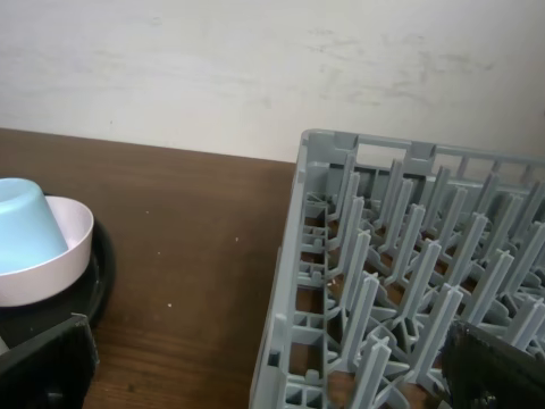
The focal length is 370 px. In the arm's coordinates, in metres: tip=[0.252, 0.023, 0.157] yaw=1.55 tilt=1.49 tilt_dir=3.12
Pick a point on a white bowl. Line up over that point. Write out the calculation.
White bowl: pixel (19, 288)
Where the gripper would land: below the picture
Error right in the picture ≈ -0.181 m
Error up in the picture ≈ 0.144 m
Picture right, in the arm's axes = (cos(yaw), sin(yaw)) = (cos(1.55), sin(1.55)) = (0.021, 1.000)
Picture up, in the arm's axes = (-sin(yaw), cos(yaw)) = (-1.000, 0.021)
Move = error right * picture right + error up * picture up = -0.181 * (0.021, 1.000) + 0.144 * (-1.000, 0.021) = (-0.148, -0.178) m
Goal = tip + move = (0.252, 0.023) + (-0.148, -0.178) = (0.104, -0.155) m
Length of the move = sqrt((-0.148)^2 + (-0.178)^2) = 0.231 m
Lined up before moving (within 0.02 m)? 0.231 >= 0.02, so no
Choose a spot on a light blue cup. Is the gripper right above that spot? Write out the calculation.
Light blue cup: pixel (13, 234)
Where the gripper would land: below the picture
Error right in the picture ≈ -0.192 m
Error up in the picture ≈ 0.167 m
Picture right, in the arm's axes = (cos(yaw), sin(yaw)) = (cos(1.55), sin(1.55)) = (0.021, 1.000)
Picture up, in the arm's axes = (-sin(yaw), cos(yaw)) = (-1.000, 0.021)
Move = error right * picture right + error up * picture up = -0.192 * (0.021, 1.000) + 0.167 * (-1.000, 0.021) = (-0.171, -0.188) m
Goal = tip + move = (0.252, 0.023) + (-0.171, -0.188) = (0.081, -0.165) m
Length of the move = sqrt((-0.171)^2 + (-0.188)^2) = 0.254 m
Lined up (within 0.02 m)? 0.254 >= 0.02, so no
